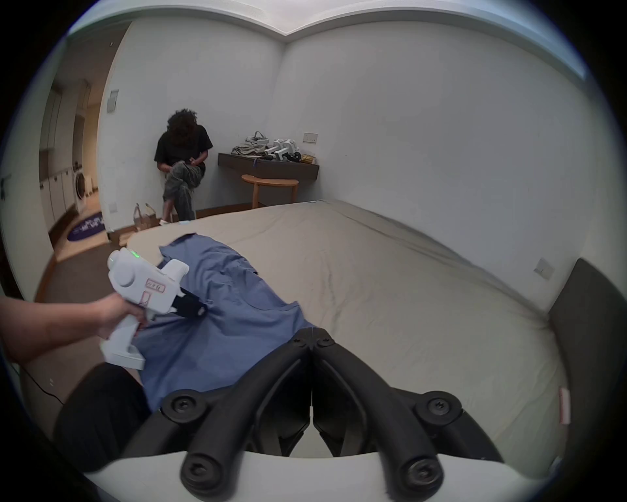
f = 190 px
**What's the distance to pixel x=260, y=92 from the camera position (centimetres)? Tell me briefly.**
The camera is separated from pixel x=260, y=92 by 158.3 centimetres.

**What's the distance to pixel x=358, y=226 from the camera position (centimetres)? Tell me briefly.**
The camera is separated from pixel x=358, y=226 by 104.8 centimetres.

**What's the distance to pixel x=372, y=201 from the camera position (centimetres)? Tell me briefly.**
The camera is separated from pixel x=372, y=201 by 135.7 centimetres.

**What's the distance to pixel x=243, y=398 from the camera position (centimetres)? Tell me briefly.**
The camera is separated from pixel x=243, y=398 by 4.8 centimetres.

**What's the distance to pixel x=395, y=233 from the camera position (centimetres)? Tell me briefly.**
The camera is separated from pixel x=395, y=233 by 105.4 centimetres.

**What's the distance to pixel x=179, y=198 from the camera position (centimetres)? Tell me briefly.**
The camera is separated from pixel x=179, y=198 by 109.4 centimetres.

